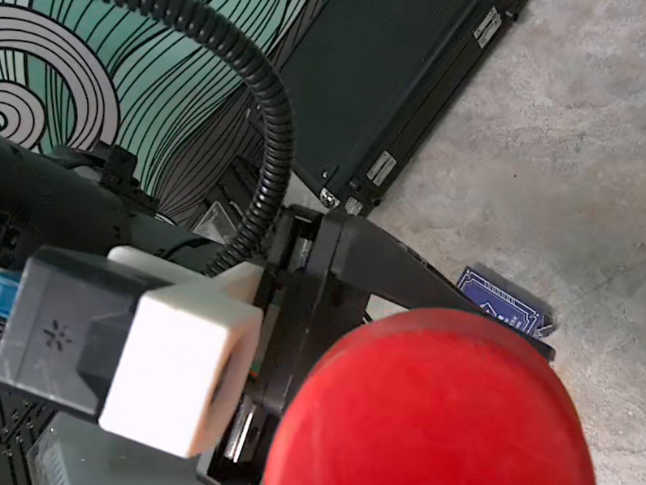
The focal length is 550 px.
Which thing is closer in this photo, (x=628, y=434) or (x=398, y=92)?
(x=628, y=434)

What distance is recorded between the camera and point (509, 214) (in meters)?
0.51

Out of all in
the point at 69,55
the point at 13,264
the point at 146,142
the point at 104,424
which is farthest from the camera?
the point at 146,142

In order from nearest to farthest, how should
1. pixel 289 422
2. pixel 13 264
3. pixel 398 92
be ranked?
pixel 289 422 → pixel 13 264 → pixel 398 92

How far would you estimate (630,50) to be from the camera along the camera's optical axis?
0.49 m

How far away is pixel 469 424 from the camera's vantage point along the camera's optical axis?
0.296 ft

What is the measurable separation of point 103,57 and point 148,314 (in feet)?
2.06

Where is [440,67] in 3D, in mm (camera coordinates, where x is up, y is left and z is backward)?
(162, -122, -566)

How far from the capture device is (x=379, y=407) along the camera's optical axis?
9.4 centimetres

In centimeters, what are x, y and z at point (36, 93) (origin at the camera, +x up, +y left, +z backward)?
(14.3, 29.9, -68.2)

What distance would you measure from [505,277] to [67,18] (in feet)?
1.68

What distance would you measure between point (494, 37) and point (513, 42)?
0.79 inches

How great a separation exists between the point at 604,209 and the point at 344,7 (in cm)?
37.4

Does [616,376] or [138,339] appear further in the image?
[616,376]

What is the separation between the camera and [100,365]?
12.4cm

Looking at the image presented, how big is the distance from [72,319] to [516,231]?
439mm

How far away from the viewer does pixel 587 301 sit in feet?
1.41

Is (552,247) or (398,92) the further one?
(398,92)

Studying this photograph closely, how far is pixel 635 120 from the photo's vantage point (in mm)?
460

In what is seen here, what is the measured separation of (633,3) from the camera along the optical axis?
0.50m

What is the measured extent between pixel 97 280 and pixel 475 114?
508 millimetres

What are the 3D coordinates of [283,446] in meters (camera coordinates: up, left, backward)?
(-0.035, 0.007, -0.100)

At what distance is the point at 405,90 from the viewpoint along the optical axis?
22.53 inches
